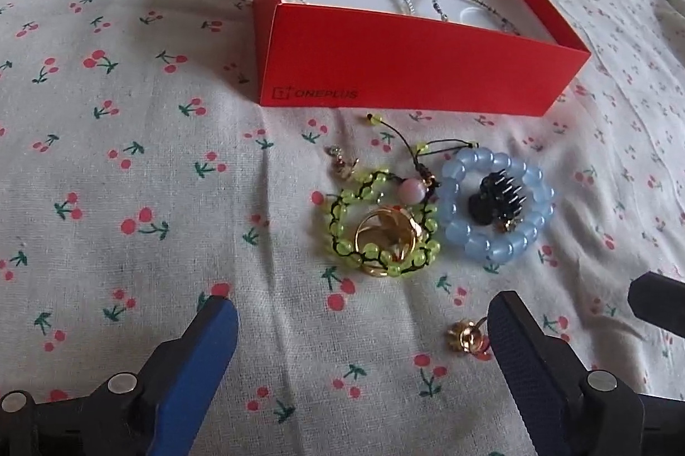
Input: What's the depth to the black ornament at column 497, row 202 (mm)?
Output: The camera is 187 mm from the black ornament at column 497, row 202.
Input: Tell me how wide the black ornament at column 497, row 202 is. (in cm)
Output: My estimate is 2.3 cm.
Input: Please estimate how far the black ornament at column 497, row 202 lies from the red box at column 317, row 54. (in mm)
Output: Just about 106 mm.
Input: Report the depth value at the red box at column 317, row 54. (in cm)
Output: 17.0 cm from the camera.
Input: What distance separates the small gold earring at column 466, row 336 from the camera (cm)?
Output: It's 14.9 cm away.
